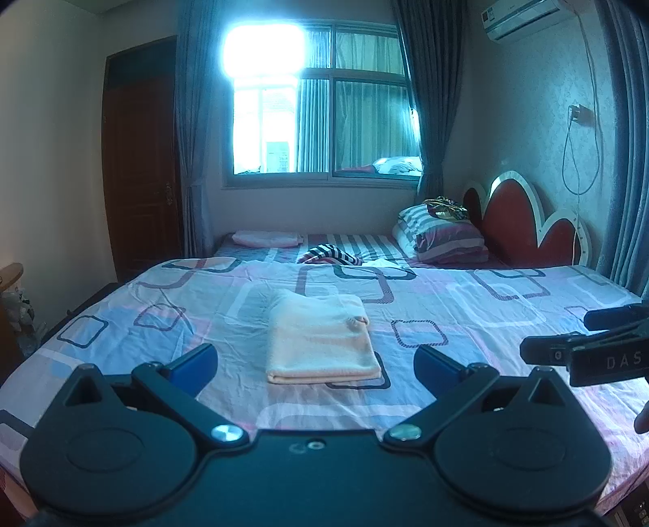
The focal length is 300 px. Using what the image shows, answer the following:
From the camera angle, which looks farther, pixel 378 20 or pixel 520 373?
pixel 378 20

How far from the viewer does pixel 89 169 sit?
6.637ft

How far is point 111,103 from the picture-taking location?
6.373 ft

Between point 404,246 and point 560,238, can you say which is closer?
point 560,238

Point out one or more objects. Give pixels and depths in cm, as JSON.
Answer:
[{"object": "striped dark cloth", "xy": [331, 254], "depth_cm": 141.4}, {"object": "red headboard", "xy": [523, 227], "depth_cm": 151.6}, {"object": "patterned bed sheet", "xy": [162, 300], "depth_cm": 67.9}, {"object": "cream-coloured small garment", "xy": [321, 339], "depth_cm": 53.0}]

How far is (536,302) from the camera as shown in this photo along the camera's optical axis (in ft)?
2.349

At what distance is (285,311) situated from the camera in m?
0.594

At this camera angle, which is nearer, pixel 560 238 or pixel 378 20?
pixel 560 238

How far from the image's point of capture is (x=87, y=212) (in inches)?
82.39

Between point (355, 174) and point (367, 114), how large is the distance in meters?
0.548

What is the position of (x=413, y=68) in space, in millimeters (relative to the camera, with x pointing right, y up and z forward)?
(760, 1637, 1906)

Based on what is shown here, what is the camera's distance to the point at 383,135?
238.6 cm

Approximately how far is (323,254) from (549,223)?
4.133ft

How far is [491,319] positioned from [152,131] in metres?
2.635

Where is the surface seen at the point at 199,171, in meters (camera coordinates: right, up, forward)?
(-0.920, 0.808, 2.145)

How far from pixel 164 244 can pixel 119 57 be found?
1912mm

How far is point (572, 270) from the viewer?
37.01 inches

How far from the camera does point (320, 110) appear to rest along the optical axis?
7.283 feet
